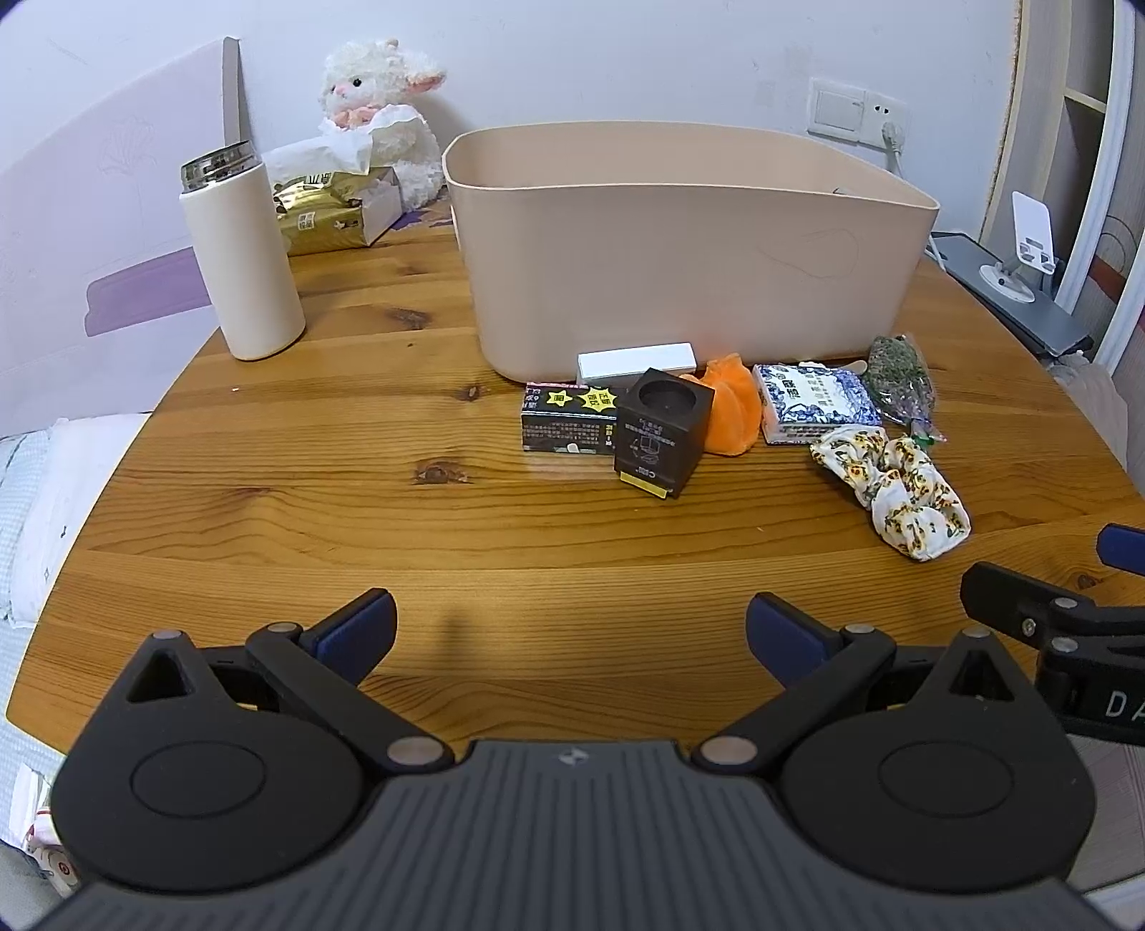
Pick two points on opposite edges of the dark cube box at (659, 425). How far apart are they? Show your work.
Real size ≈ 5.2 cm
Edges: (639, 487), (676, 377)
Size in pixels = √((676 − 639)² + (487 − 377)²) = 116 px
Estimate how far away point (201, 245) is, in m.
0.271
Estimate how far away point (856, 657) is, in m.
0.081
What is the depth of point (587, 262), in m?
0.238
